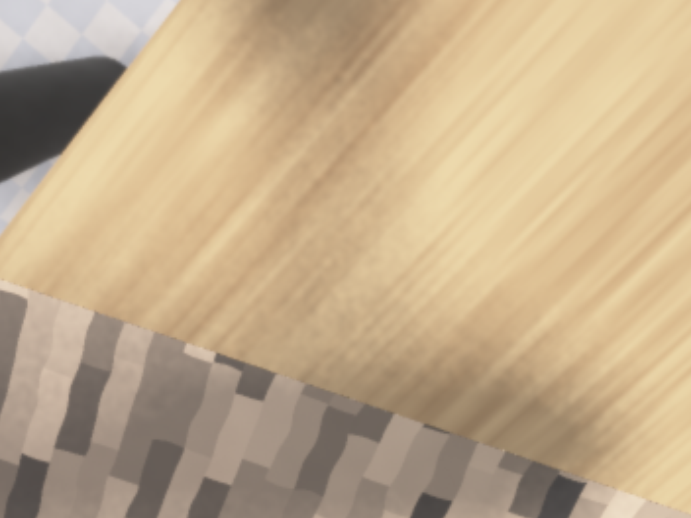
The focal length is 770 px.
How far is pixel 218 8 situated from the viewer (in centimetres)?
17.2

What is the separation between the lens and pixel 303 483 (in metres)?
0.209

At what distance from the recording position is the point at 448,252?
189 millimetres

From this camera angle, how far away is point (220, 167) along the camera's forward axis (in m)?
0.183

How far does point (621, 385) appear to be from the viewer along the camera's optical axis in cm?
19.9

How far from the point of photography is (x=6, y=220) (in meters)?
1.005

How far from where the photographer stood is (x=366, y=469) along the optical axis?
207 mm

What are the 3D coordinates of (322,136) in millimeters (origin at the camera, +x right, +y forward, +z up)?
(-5, 180, 29)

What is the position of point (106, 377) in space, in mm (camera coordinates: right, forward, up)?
(-62, 200, -31)

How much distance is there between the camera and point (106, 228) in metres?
0.188

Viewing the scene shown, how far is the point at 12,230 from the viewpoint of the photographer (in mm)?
188

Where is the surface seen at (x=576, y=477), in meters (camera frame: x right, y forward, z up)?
(0.062, 0.207, -0.059)
